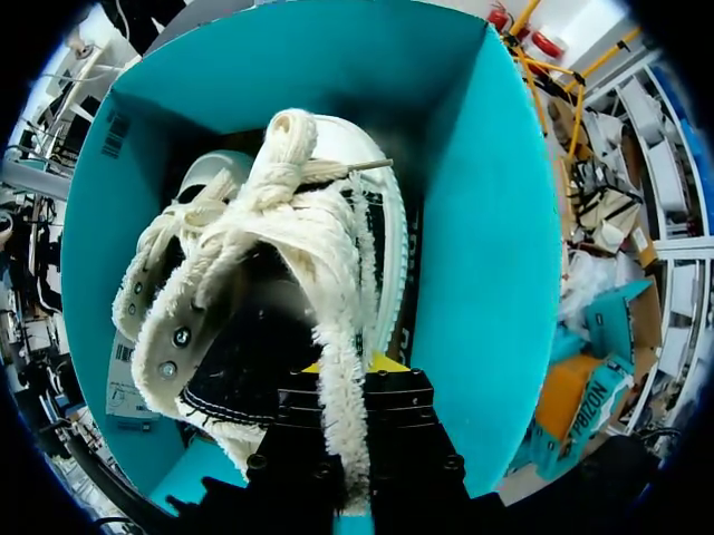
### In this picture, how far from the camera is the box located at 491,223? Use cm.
about 10 centimetres

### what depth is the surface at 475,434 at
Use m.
about 0.09 metres

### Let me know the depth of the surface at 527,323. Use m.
about 0.07 metres

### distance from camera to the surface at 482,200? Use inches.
about 4 inches

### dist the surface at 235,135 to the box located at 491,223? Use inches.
about 10 inches

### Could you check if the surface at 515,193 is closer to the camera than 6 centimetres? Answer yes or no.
no

